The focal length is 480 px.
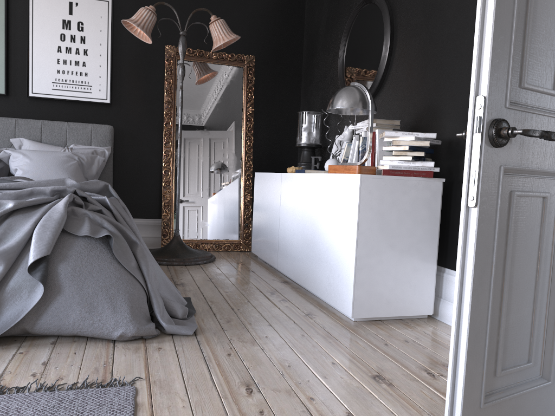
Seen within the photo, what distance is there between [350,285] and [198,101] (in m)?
3.20

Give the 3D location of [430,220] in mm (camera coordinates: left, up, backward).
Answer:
(-921, -16, -2900)

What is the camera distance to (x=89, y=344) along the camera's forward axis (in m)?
2.31

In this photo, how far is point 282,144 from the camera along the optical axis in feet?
18.5

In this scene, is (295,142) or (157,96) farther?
(295,142)

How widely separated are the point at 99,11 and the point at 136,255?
335cm

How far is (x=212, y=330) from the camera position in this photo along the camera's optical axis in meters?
2.61

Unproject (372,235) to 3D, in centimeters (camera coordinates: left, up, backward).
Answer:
(-55, -10, -279)

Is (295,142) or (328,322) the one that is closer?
(328,322)

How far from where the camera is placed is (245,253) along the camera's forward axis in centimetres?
524

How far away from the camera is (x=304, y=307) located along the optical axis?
10.4ft

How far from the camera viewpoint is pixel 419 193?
286cm

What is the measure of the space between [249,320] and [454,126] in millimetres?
1722

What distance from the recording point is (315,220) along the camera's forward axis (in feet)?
11.1

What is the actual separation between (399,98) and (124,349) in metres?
2.58

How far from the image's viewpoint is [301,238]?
3631mm

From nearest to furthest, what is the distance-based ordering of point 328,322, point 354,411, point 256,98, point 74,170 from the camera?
point 354,411 → point 328,322 → point 74,170 → point 256,98

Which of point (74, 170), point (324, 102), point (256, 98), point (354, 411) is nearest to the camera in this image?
point (354, 411)

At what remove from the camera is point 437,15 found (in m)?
3.16

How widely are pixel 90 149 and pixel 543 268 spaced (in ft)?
14.3

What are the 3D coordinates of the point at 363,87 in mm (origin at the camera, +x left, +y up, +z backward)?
(-542, 816, -3011)

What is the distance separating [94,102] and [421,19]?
3.30 m

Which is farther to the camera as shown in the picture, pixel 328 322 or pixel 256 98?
pixel 256 98
